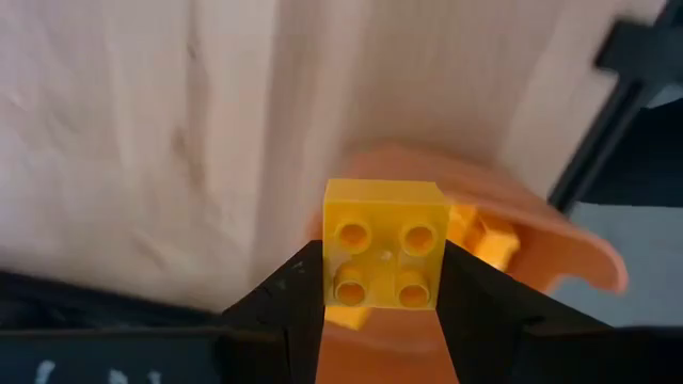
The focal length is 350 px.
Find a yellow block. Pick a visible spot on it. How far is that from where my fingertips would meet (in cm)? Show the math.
Where the fingertips would meet: at (376, 255), depth ≈ 11.0 cm
Yellow block: at (384, 243), depth ≈ 8.9 cm
Ahead = object depth - fingertip depth = 8.9 - 11.0 = -2.1 cm
Right of the fingertips ≈ 0.0 cm
Down from the fingertips ≈ -0.7 cm
Straight-line distance = sqrt(ahead^2 + right^2 + down^2) = sqrt((-2.1)^2 + 0.0^2 + (-0.7)^2) = 2.2 cm
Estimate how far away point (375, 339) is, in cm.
28.9
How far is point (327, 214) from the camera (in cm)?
8.9
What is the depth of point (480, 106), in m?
0.20
